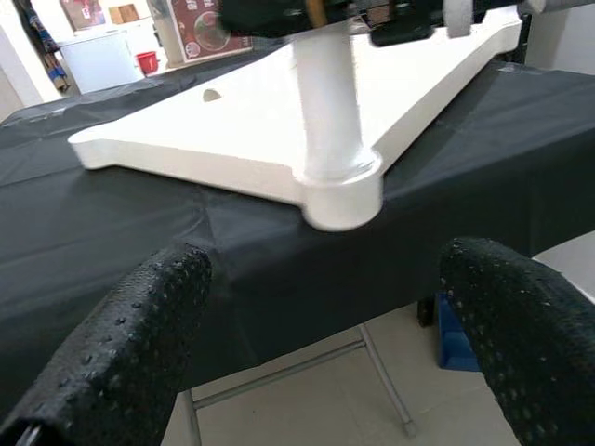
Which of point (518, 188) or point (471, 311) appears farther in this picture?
point (518, 188)

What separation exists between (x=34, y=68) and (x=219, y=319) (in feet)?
4.140

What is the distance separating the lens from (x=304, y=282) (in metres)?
0.229

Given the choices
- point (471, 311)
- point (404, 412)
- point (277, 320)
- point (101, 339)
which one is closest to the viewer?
point (101, 339)

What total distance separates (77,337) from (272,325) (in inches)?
6.96

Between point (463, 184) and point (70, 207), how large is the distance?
0.973 feet

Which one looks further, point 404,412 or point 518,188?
point 404,412

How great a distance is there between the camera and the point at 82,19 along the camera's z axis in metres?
1.284

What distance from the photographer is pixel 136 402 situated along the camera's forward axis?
0.061 m

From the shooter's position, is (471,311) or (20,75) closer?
(471,311)

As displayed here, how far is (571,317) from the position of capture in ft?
0.209

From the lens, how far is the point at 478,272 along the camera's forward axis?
85 mm

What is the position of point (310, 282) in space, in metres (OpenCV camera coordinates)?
(0.006, 0.036, 0.229)

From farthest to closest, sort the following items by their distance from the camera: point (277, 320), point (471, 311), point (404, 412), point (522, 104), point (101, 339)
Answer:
point (404, 412)
point (522, 104)
point (277, 320)
point (471, 311)
point (101, 339)

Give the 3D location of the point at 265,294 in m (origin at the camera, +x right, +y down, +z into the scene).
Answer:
(-0.021, 0.043, 0.227)

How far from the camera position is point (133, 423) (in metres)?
0.061

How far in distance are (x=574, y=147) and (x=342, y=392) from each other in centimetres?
76.4

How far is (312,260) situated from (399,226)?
57 millimetres

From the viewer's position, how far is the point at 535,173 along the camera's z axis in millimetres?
251

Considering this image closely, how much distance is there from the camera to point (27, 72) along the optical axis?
3.565ft

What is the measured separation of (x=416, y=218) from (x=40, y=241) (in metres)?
0.254

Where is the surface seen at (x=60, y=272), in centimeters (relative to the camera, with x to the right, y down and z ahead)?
(-14.4, 3.1, 22.8)

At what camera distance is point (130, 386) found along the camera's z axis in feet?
0.198
